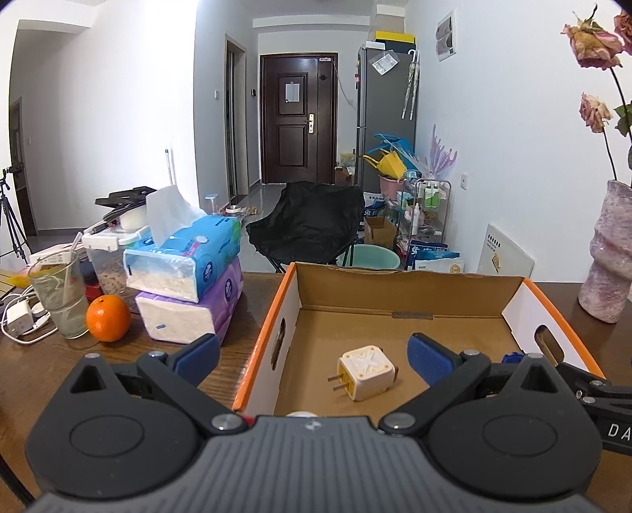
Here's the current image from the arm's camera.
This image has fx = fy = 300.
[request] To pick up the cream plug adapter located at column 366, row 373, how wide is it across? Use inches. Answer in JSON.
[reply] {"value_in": 2.0}
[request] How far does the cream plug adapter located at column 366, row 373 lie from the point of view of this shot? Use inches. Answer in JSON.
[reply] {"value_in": 9.9}
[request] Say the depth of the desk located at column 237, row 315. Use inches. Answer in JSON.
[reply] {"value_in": 15.0}
